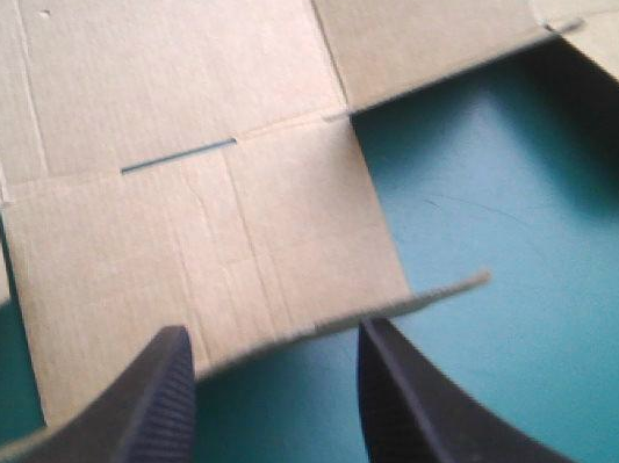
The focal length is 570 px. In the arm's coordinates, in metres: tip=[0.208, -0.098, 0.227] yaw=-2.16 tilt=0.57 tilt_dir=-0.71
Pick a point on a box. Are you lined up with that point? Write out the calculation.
Box: at (168, 78)
Where the gripper would land: (250, 347)
Error right in the picture ≈ -0.038 m
Error up in the picture ≈ 0.137 m
Picture right, in the arm's axes = (cos(yaw), sin(yaw)) = (cos(-2.16), sin(-2.16)) = (-0.556, -0.831)
Picture up, in the arm's axes = (-sin(yaw), cos(yaw)) = (0.831, -0.556)
Move = error right × picture right + error up × picture up = -0.038 × (-0.556, -0.831) + 0.137 × (0.831, -0.556) = (0.135, -0.045) m
Target = tip + move = (0.208, -0.098) + (0.135, -0.045) = (0.343, -0.143) m
Distance to move = √(0.135² + (-0.045)²) = 0.142 m
Lined up (within 0.02 m)? 0.142 ≥ 0.02, so no
